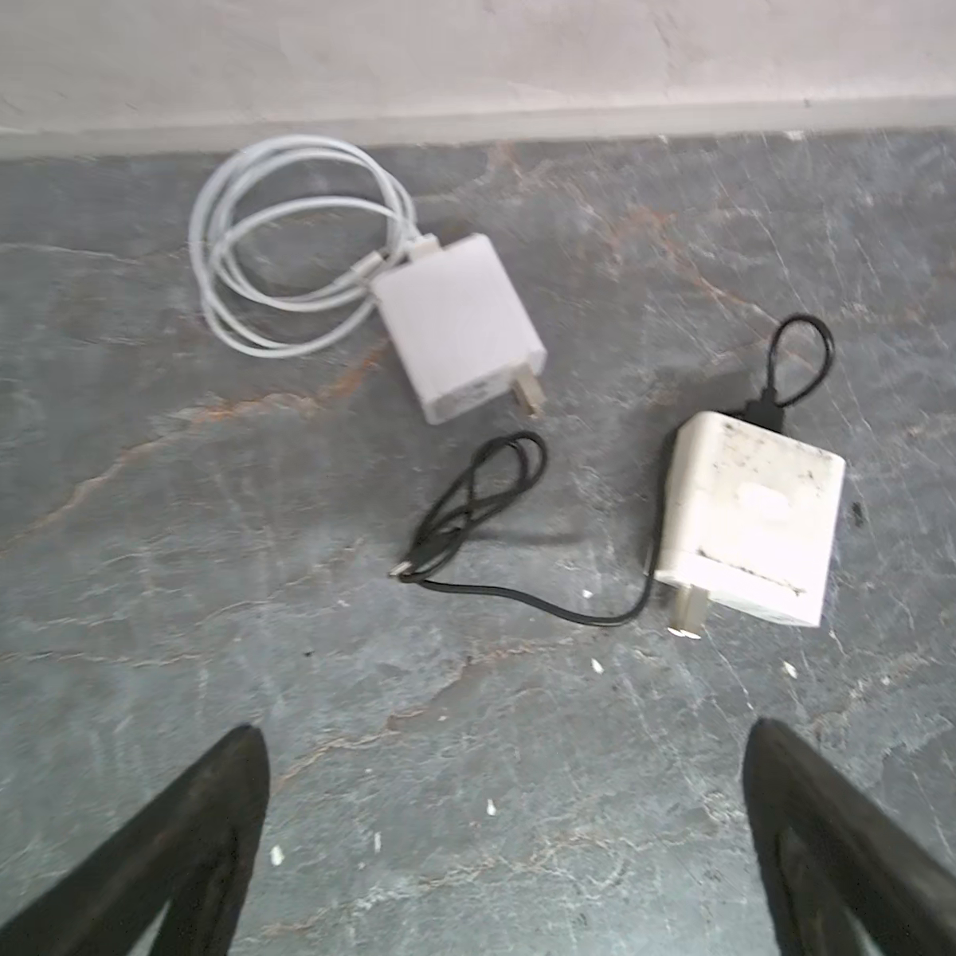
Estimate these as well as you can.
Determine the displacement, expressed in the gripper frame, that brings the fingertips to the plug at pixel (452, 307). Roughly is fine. The fingertips need to go 2 centimetres left, 4 centimetres up and 14 centimetres forward.
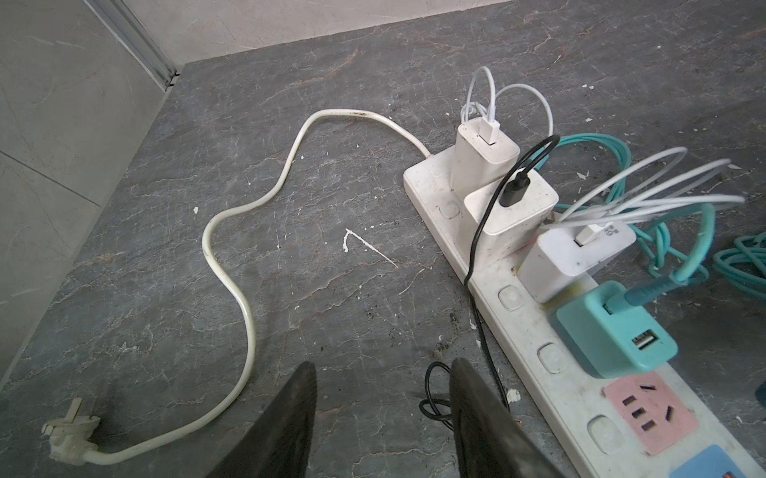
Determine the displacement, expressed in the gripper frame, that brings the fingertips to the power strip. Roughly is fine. The fingertips need to go 13 centimetres right, 8 centimetres down and 2 centimetres forward.
